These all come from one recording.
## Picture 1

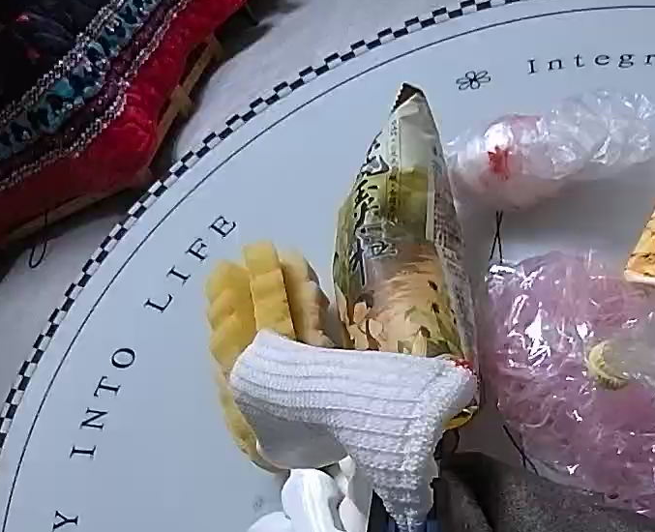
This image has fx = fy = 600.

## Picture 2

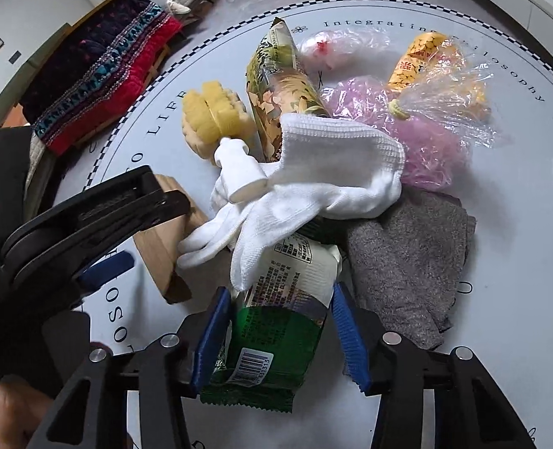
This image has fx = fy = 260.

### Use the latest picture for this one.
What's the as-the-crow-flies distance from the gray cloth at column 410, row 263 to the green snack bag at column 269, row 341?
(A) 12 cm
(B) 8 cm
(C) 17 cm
(B) 8 cm

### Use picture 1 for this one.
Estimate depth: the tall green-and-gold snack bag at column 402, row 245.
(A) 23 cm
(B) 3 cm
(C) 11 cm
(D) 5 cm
(A) 23 cm

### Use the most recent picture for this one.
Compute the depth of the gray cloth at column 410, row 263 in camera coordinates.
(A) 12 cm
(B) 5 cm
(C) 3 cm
(A) 12 cm

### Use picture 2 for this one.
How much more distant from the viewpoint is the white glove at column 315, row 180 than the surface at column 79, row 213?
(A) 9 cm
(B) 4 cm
(B) 4 cm

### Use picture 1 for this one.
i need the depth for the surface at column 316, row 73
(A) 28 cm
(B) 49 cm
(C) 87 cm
(B) 49 cm

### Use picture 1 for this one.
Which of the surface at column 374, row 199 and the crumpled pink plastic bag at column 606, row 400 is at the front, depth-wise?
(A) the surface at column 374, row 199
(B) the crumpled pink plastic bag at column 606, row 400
(B) the crumpled pink plastic bag at column 606, row 400

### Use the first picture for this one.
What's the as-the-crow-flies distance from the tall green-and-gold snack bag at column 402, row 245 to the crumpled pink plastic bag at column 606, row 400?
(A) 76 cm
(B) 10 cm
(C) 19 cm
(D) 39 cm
(B) 10 cm

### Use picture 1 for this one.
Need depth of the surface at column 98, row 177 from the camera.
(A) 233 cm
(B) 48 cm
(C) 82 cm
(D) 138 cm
(D) 138 cm

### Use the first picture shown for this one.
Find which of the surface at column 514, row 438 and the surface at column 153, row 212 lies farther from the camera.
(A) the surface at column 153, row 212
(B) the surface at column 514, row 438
(A) the surface at column 153, row 212

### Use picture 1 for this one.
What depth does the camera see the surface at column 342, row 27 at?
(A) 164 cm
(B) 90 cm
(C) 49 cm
(A) 164 cm

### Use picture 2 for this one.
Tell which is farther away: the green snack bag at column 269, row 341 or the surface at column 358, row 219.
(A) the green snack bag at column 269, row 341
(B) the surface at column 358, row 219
(B) the surface at column 358, row 219

